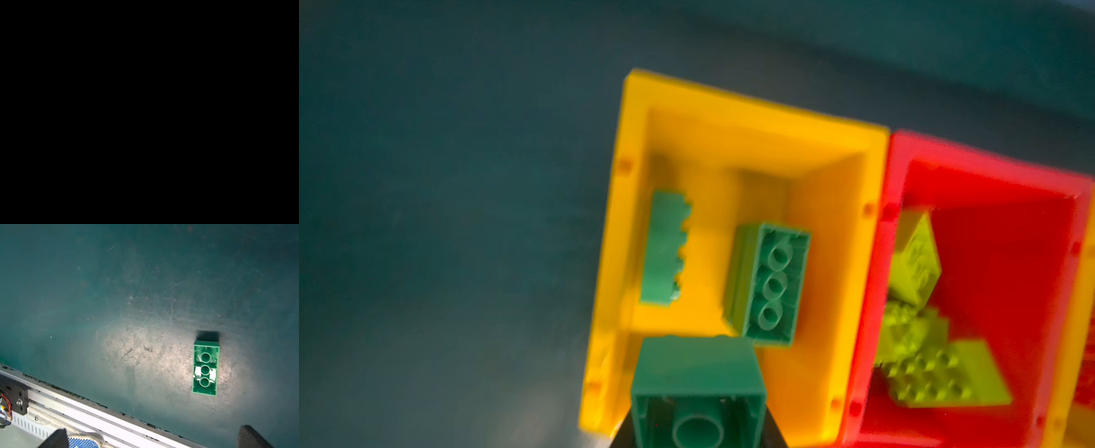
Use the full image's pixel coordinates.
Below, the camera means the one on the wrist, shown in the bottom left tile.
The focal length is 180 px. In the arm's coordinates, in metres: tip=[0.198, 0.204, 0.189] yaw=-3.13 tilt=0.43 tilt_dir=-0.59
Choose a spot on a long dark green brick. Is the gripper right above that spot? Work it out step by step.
Long dark green brick: pixel (206, 366)
Spot straight below the gripper: (189, 342)
Offset right in the image ≈ 0.025 m
Offset up in the image ≈ -0.023 m
Image right, in the arm's axes = (cos(yaw), sin(yaw)) = (cos(-3.13), sin(-3.13)) = (-1.000, -0.012)
Image up, in the arm's axes = (-sin(yaw), cos(yaw)) = (0.012, -1.000)
Move = offset right * image right + offset up * image up = 0.025 * (-1.000, -0.012) + (-0.023) * (0.012, -1.000) = (-0.025, 0.023) m
New position = tip + move = (0.198, 0.204) + (-0.025, 0.023) = (0.173, 0.227) m
Distance to move = sqrt((-0.025)^2 + 0.023^2) = 0.034 m
Lined up (within 0.02 m)? 0.034 >= 0.02, so no
